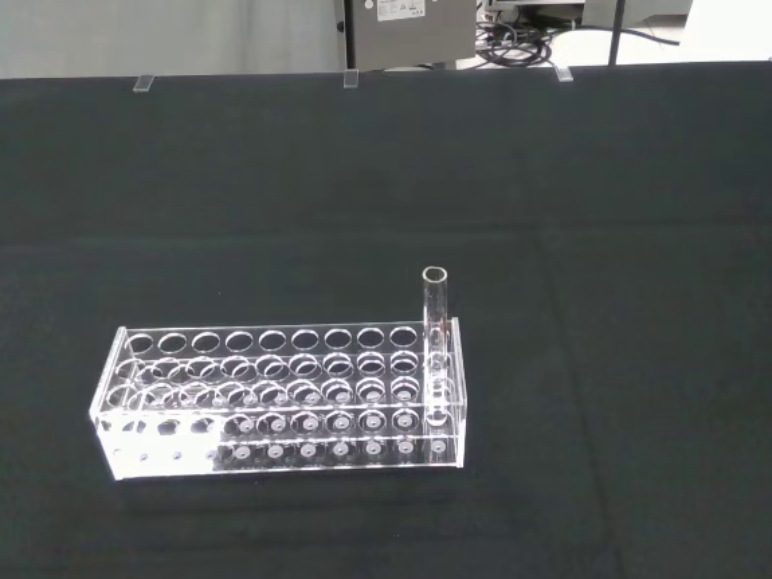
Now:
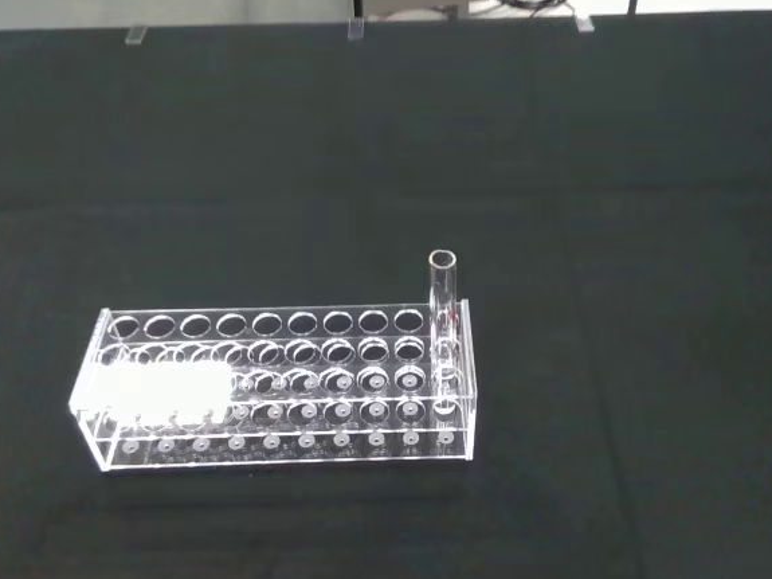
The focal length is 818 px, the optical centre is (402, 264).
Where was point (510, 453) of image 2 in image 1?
[498, 461]
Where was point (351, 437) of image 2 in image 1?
[349, 446]
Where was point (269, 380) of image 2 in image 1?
[273, 394]
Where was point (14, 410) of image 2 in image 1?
[32, 424]
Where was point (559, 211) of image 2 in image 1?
[542, 243]
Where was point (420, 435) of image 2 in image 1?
[414, 444]
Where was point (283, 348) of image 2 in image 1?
[287, 364]
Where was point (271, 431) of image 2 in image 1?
[276, 439]
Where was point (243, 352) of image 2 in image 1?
[249, 367]
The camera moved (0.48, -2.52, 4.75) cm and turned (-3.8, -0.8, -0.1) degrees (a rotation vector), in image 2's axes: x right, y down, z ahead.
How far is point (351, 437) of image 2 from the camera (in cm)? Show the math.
In image 1: (349, 446)
Lens distortion: small
With the camera's turn undone = (349, 446) rotated by (3.8, 0.8, 0.1) degrees = (361, 390)
Shift in y = 390 − 437 = -47 px
Pixels from centre = 390 − 264 = 126 px
Depth = (focal length × move down − pixels from centre × move ahead) / shift = (818 × (-2.52) − 126 × 4.75) / (-47) = (-2061.36 − 598.5) / (-47) = -2659.86 / (-47) = 56.6 cm
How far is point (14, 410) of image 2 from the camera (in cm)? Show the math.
In image 1: (32, 424)
Lens distortion: small
With the camera's turn undone = (32, 424) rotated by (3.8, 0.8, 0.1) degrees = (49, 367)
Shift in y = 367 − 410 = -43 px
Pixels from centre = 367 − 264 = 103 px
Depth = (focal length × move down − pixels from centre × move ahead) / shift = (818 × (-2.52) − 103 × 4.75) / (-43) = (-2061.36 − 489.25) / (-43) = -2550.61 / (-43) = 59.3 cm
